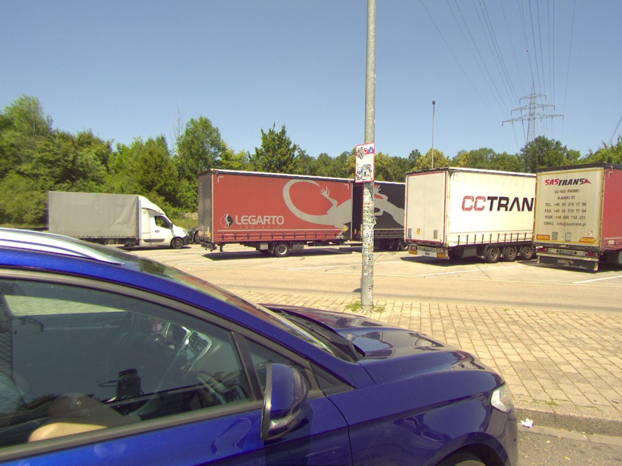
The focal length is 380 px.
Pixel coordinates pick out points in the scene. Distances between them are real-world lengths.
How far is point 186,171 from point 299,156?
44.0 feet

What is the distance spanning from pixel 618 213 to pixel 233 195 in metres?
16.0

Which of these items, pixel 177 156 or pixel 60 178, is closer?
pixel 60 178

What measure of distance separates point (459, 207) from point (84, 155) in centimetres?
3852

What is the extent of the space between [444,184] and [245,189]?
8898mm

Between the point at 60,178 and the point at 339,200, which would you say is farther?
the point at 60,178

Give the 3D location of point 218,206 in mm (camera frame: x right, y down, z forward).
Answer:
(-4222, -1152, 17503)

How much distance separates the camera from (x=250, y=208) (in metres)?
18.3

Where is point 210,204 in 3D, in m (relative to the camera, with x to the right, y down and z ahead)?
(-4.50, -1.21, 17.35)

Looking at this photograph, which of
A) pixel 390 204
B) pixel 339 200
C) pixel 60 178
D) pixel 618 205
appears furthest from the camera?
pixel 60 178

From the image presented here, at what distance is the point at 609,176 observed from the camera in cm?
1421

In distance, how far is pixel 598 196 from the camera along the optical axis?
550 inches

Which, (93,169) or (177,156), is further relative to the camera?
(177,156)

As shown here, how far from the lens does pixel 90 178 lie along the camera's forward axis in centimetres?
3817

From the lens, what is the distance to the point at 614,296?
9135mm

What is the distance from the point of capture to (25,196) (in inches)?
1164

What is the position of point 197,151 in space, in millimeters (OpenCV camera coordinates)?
(-11961, -8230, 40545)

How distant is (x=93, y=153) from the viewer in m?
41.3

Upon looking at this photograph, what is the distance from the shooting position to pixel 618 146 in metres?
37.5

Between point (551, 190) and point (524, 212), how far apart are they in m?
2.90

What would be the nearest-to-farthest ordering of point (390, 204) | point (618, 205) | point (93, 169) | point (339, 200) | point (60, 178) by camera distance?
point (618, 205)
point (339, 200)
point (390, 204)
point (60, 178)
point (93, 169)

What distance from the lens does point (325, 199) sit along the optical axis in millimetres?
20301

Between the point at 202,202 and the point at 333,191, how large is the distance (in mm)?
6786
